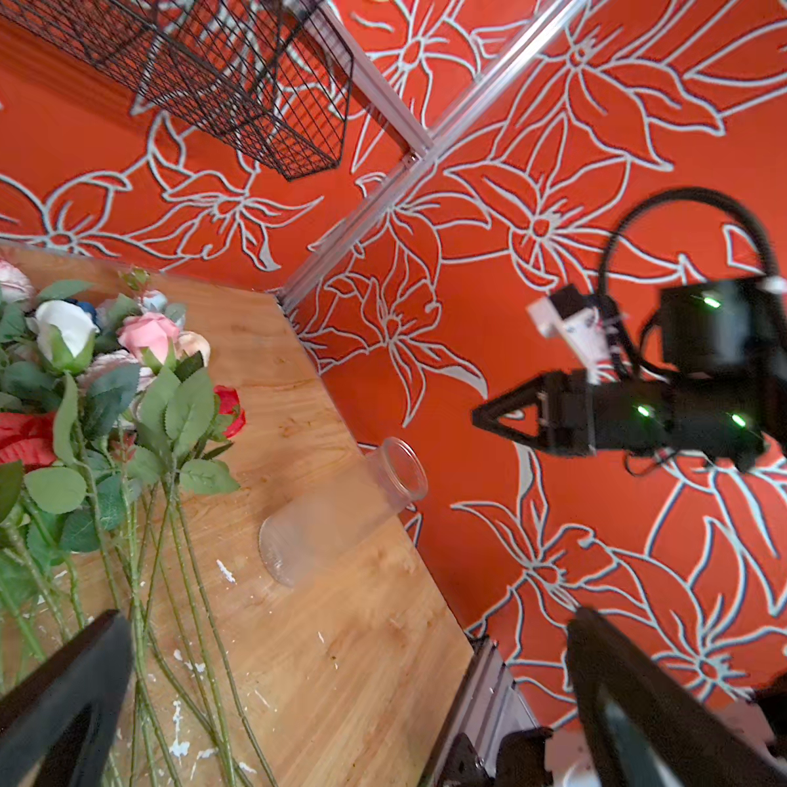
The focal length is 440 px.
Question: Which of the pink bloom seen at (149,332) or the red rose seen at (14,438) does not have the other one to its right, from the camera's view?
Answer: the pink bloom

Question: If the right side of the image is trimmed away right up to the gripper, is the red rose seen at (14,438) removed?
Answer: no

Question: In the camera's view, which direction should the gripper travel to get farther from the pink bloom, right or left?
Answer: right

